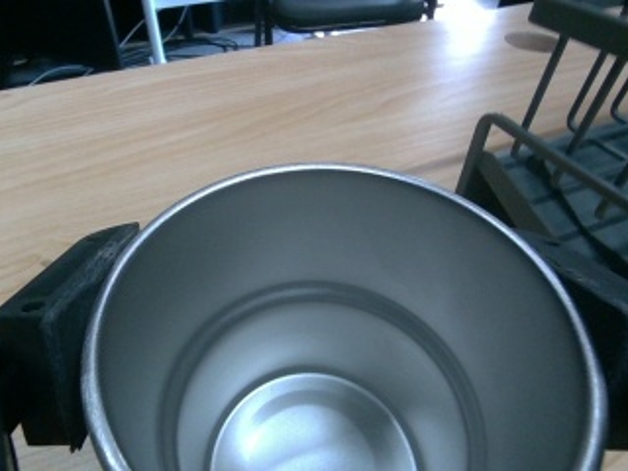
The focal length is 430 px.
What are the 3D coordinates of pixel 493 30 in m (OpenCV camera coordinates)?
(0.167, -0.193, 0.415)

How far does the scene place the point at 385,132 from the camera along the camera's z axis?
277 mm

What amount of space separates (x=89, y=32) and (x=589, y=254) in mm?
1600

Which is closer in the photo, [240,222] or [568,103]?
[240,222]

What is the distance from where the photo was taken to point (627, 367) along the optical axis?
6.7cm

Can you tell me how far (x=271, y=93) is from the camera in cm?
31.1

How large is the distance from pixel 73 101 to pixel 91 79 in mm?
36

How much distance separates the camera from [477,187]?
200mm

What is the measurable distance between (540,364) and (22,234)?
0.22m

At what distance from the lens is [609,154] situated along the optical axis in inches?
7.65

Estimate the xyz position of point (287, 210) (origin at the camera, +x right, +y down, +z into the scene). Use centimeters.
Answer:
(-0.5, -0.5, 8.4)

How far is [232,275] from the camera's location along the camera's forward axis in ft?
0.28

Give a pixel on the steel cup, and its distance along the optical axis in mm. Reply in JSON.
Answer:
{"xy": [340, 324], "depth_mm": 98}

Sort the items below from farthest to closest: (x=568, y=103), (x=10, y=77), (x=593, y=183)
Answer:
(x=10, y=77) → (x=568, y=103) → (x=593, y=183)

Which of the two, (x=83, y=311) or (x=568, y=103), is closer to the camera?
(x=83, y=311)

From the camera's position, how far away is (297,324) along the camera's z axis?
0.10 m

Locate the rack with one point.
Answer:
(585, 156)

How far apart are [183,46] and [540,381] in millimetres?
2061

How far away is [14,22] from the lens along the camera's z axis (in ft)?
4.81
